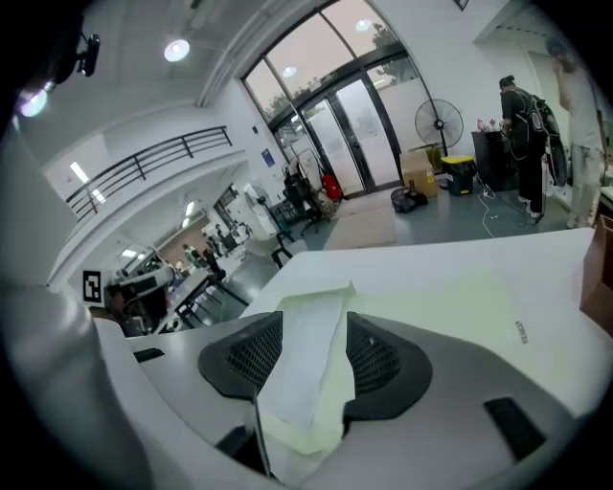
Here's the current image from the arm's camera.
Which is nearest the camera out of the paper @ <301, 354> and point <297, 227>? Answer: the paper @ <301, 354>
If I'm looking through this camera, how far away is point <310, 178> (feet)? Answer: 10.0 feet
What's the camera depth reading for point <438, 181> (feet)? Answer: 6.9 feet
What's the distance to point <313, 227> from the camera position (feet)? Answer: 10.2 feet
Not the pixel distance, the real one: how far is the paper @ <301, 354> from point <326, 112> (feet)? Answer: 12.2 feet
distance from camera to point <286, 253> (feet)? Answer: 4.0 feet
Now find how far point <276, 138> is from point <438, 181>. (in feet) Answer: 12.7 feet
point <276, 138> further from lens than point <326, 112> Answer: yes
